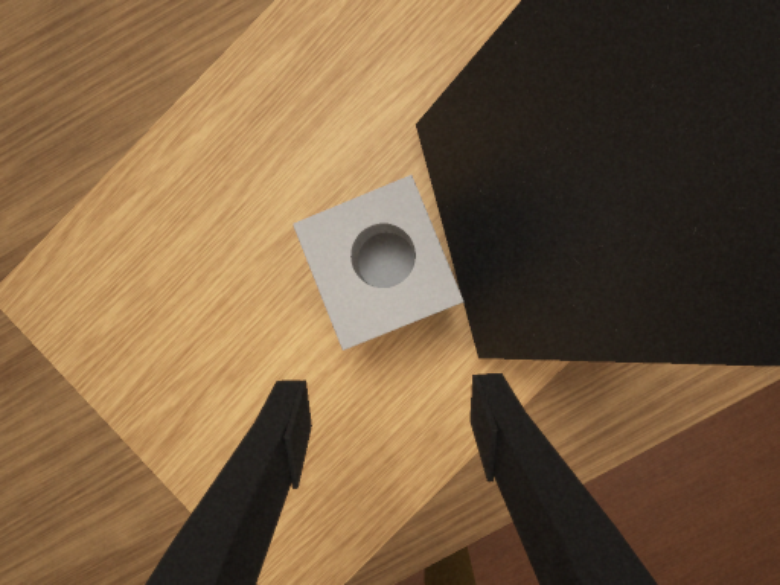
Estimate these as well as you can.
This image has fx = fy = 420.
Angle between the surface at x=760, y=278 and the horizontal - 65°
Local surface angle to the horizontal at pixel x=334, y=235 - 0°
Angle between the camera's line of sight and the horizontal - 87°
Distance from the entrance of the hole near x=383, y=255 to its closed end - 3.0 cm
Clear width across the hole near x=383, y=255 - 3.4 cm
